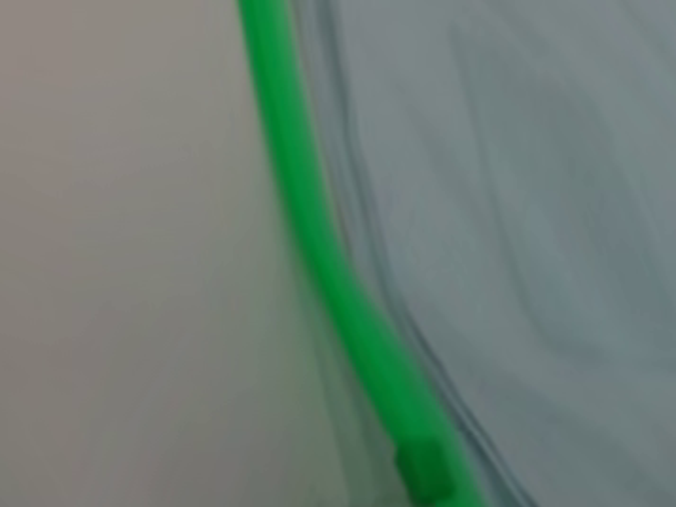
Out of the spot at pixel 169,248 and the spot at pixel 483,277, which one is the farther away? Reply in plain English.
Probably the spot at pixel 483,277.
So how far away from us is the spot at pixel 40,4 in this picture? Reply in plain English.
Close to 23.9 cm.
depth from camera for the spot at pixel 4,470
Reply in plain English.
I'd estimate 18.2 cm.
